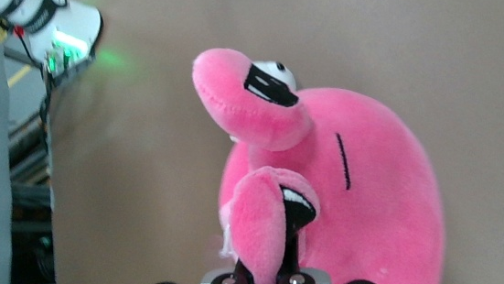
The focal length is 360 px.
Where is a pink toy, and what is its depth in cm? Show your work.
Pixel: (327, 151)
Opposite edges: (220, 200), (427, 160)
Span in pixels = sqrt((427 - 220)**2 + (200 - 160)**2) = 211 px
Actual span ~ 9.9 cm
Distance = focal length * actual span / span in pixels = 360 * 9.9 / 211 = 16.9 cm
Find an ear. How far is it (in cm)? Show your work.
Pixel: (254, 107)
Opposite edges: (193, 65), (301, 139)
Span in pixels = sqrt((301 - 193)**2 + (139 - 65)**2) = 131 px
Actual span ~ 5.0 cm
Distance = focal length * actual span / span in pixels = 360 * 5.0 / 131 = 13.7 cm
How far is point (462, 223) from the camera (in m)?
0.468
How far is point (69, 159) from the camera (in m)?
0.860
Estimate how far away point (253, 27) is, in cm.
71.3
